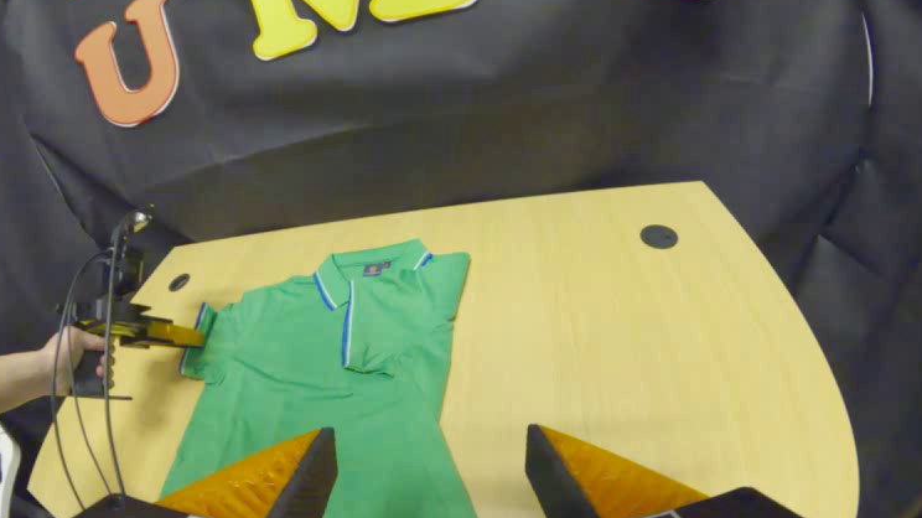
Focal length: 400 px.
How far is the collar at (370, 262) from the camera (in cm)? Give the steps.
True span ≈ 16.9 cm
Endpoints: (318, 289), (418, 239)
Span in the image = √((418 − 318)² + (289 − 239)²) = 112 px
Distance from the camera = focal length × true span / span in the image = 400 × 16.9 / 112 = 60.4 cm
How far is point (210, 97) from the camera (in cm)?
55.9
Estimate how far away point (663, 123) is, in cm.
49.0
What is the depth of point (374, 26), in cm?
46.2
